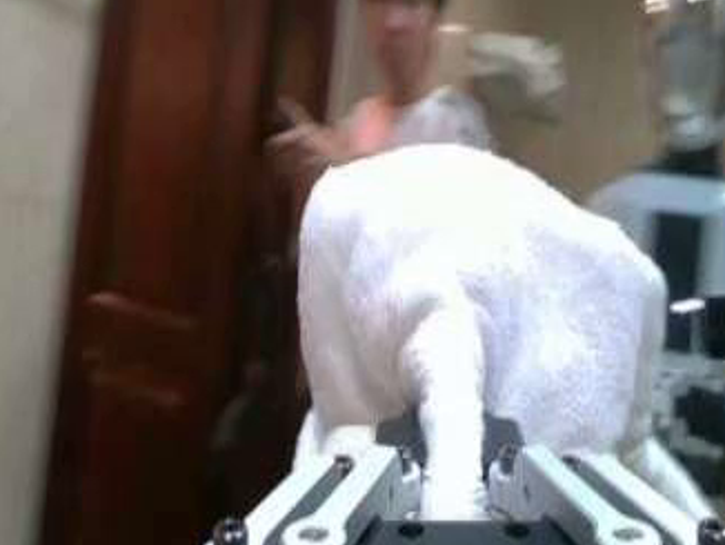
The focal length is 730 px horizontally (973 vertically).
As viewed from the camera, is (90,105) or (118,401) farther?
(118,401)

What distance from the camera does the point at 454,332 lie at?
0.627ft

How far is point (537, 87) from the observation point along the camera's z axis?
6.347 feet

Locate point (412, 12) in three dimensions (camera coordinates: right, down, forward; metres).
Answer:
(0.101, -0.399, 1.439)

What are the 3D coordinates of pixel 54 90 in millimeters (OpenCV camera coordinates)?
(-503, -226, 1193)

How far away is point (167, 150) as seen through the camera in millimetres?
1970

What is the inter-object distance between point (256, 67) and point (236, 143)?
0.513 feet

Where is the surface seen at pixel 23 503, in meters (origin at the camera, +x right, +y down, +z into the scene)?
(-0.580, 0.294, 1.293)

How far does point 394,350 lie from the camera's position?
0.664 feet

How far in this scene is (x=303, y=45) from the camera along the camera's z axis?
1.829 metres

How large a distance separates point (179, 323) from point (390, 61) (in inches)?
31.85

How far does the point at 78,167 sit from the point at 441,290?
3.876 feet

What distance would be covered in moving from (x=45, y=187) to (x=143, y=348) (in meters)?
0.795

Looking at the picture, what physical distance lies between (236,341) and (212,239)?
215 millimetres

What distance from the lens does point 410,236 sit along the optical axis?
0.692ft

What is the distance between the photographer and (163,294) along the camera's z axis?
194.6 cm

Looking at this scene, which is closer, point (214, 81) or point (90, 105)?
point (90, 105)

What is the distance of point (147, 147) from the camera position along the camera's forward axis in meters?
1.999

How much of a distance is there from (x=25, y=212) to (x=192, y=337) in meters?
0.751

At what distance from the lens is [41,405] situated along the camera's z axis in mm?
1265
